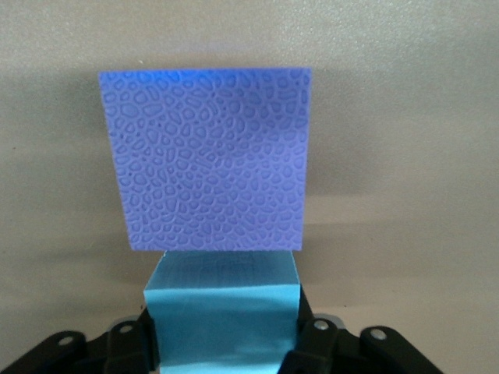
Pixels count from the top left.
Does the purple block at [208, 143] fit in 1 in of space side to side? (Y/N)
N.
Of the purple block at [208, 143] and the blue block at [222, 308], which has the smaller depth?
purple block
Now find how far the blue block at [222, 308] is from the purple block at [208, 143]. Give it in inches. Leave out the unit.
2.6
